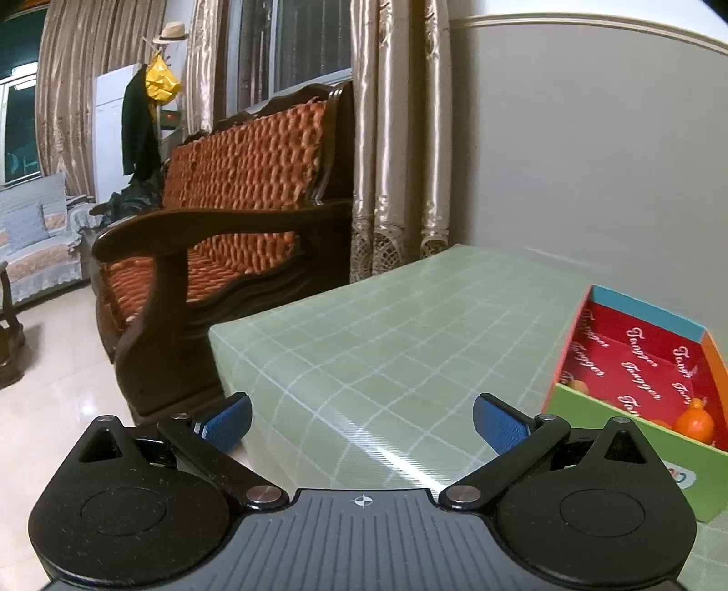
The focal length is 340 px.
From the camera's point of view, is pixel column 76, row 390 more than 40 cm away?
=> yes
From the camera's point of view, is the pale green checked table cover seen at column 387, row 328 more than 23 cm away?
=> yes
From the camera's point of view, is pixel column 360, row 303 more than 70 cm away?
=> no
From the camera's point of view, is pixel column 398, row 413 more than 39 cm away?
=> no
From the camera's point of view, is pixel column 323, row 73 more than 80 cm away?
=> yes
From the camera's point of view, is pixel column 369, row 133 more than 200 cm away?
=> no
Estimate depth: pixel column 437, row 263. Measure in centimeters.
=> 55.0 cm
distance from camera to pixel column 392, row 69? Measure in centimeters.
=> 55.1 cm
